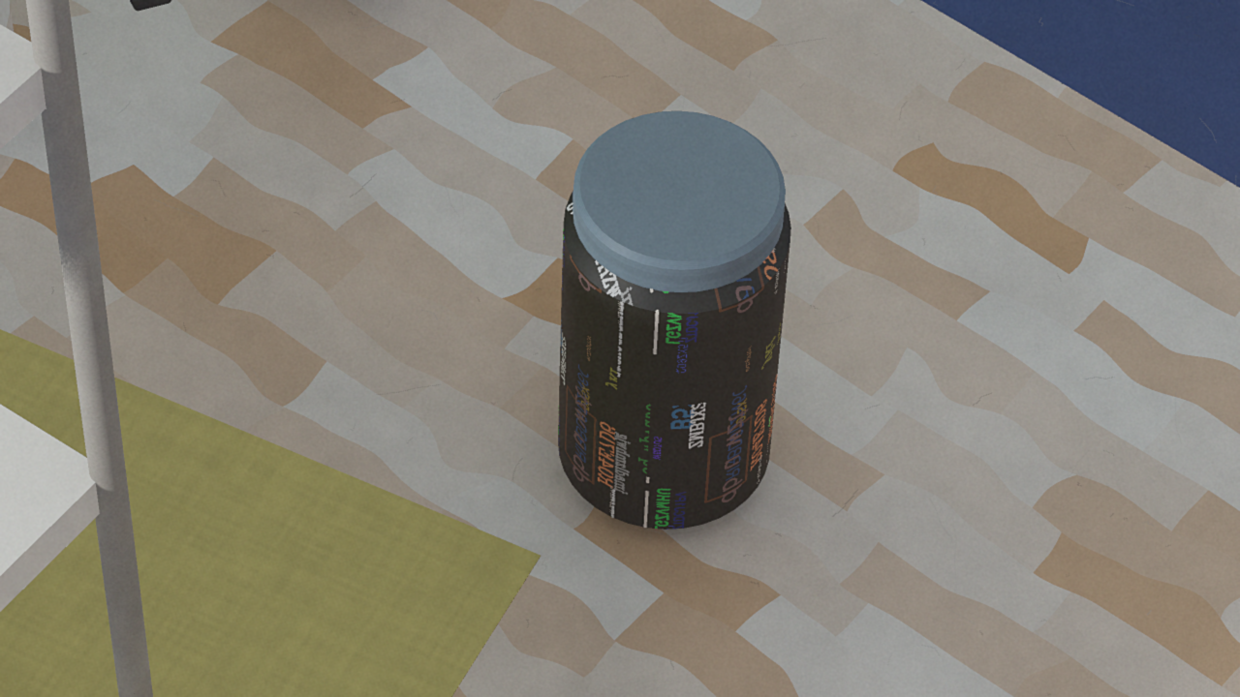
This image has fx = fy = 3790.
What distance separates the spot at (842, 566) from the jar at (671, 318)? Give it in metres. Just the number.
0.13
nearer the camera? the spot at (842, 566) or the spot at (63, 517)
spot at (63, 517)
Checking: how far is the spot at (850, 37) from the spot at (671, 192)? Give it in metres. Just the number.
0.26
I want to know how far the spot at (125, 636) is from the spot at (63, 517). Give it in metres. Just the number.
0.07
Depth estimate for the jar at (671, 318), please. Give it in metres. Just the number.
1.20
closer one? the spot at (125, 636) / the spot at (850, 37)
spot at (125, 636)
